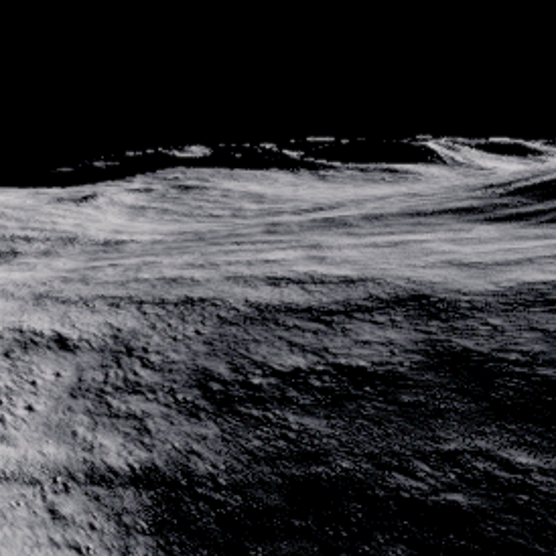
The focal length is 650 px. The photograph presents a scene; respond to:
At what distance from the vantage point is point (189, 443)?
1969 inches

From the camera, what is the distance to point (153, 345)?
7014 centimetres

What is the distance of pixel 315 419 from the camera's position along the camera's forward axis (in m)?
53.2

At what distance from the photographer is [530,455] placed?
149 ft

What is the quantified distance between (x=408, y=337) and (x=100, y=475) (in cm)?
3586

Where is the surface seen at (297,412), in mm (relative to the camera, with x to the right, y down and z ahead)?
(1363, 11568, 54387)

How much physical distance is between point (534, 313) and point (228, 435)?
1441 inches

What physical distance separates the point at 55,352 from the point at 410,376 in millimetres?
36665

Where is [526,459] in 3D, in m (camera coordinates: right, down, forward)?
(16.06, 12.30, 44.96)

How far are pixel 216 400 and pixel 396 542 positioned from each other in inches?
913

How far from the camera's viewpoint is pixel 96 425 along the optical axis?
52076 mm

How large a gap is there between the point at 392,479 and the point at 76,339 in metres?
41.9

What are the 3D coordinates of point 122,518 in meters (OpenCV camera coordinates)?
(-10.34, 16.10, 40.82)

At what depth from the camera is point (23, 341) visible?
70.1 m

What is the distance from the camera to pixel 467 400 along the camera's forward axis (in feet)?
176

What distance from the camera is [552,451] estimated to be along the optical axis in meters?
45.5

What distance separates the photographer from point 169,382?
199 ft

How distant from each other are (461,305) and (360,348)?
16.1 meters
